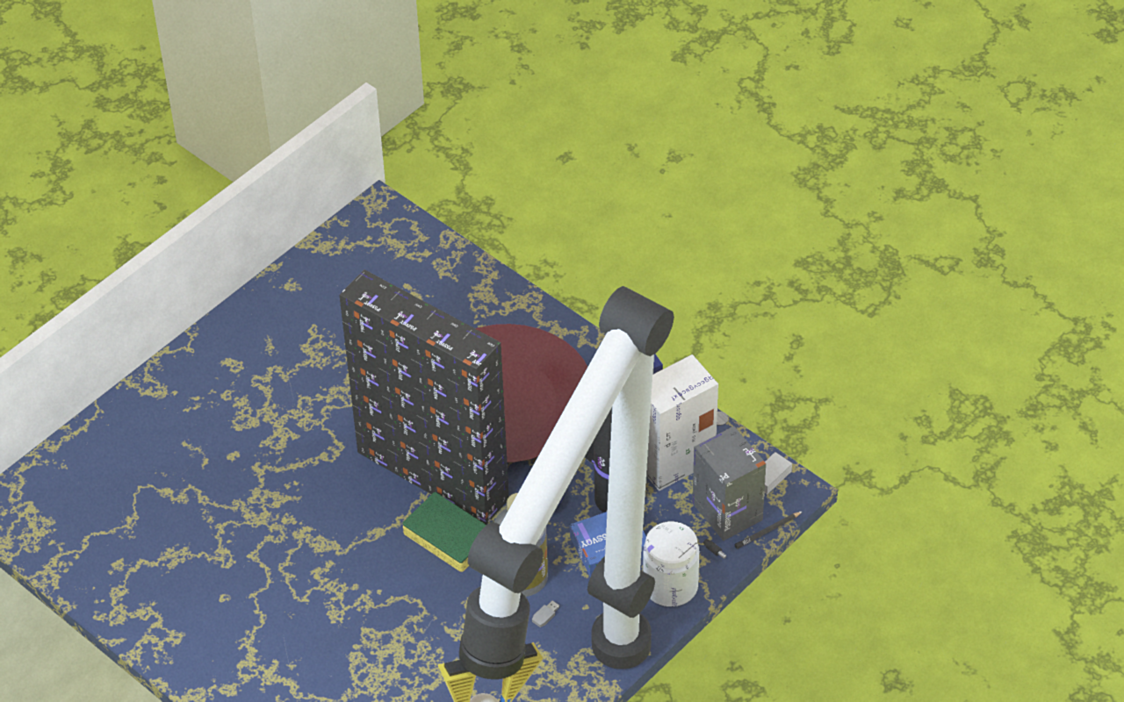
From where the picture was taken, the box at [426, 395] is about 11.8 ft away.
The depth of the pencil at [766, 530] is 12.2 ft.
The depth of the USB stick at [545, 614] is 11.9 ft.
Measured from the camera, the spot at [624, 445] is 10.8 ft away.
